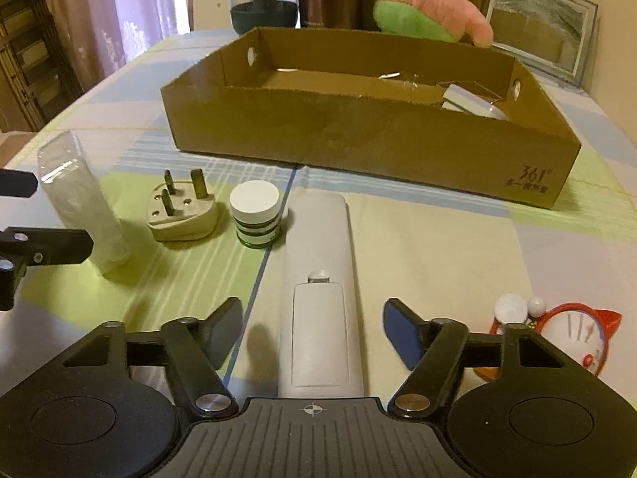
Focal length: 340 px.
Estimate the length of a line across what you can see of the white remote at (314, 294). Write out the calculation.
Actual size ≈ 3.7 cm
Edges: (283, 294), (354, 294)
Size in pixels = 354 - 283 = 71 px
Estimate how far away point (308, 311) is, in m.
0.161
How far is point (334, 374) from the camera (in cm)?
13.8
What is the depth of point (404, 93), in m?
0.363
